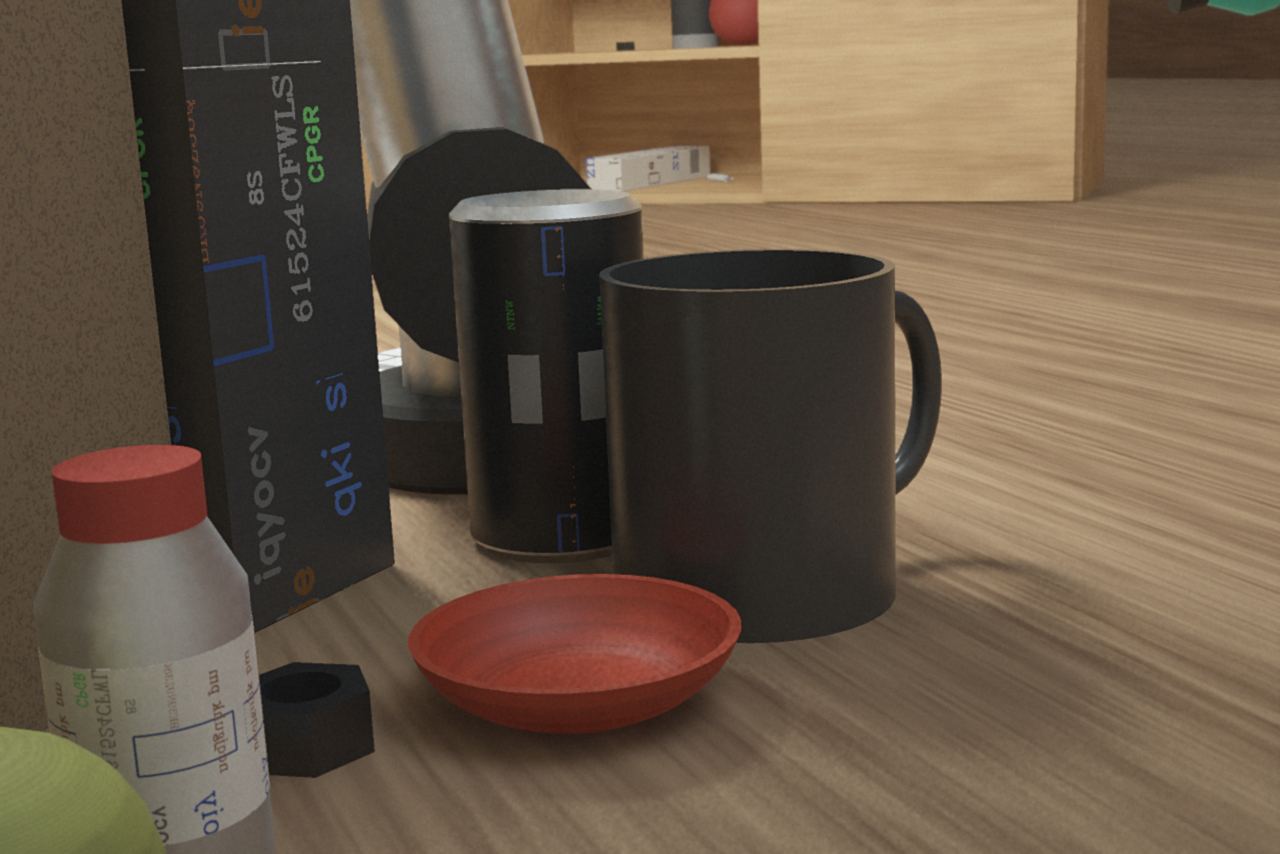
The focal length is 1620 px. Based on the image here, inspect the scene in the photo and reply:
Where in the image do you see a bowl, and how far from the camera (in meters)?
(575, 650), 0.461 meters

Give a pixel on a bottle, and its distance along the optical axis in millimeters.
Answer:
(156, 647), 326 millimeters

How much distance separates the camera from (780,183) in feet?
5.516

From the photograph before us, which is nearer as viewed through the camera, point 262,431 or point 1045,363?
point 262,431

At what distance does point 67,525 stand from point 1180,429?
0.510 metres

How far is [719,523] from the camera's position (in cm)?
46.7

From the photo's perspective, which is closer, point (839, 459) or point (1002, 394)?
point (839, 459)

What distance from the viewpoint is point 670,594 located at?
46.2 cm

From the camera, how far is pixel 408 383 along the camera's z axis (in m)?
0.676

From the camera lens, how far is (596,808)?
0.376 meters

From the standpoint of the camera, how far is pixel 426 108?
0.628 meters

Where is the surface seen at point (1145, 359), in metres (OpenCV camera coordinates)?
(0.264, -0.035, 0.845)

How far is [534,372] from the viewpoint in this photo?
535 mm

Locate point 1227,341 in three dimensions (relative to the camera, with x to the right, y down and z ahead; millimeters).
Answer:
(321, -47, 883)

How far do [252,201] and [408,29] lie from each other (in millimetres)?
164

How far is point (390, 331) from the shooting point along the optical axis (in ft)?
3.360

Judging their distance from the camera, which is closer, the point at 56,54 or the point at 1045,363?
the point at 56,54

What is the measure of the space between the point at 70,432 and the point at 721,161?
1.580 metres

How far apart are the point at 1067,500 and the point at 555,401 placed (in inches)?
7.94
